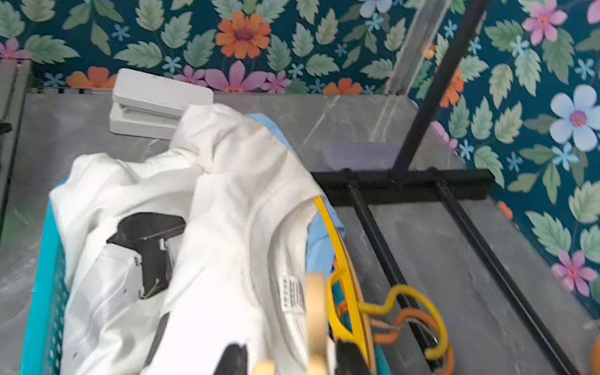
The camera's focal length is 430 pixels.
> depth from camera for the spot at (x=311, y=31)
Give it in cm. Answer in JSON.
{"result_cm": 79.9}
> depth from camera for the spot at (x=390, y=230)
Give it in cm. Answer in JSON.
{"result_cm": 65.3}
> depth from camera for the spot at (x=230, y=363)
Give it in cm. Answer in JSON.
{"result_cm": 9.2}
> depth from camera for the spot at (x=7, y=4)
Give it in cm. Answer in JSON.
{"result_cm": 59.6}
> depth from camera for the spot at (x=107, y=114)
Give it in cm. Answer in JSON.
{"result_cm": 65.4}
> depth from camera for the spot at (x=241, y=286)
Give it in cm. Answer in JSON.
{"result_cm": 33.3}
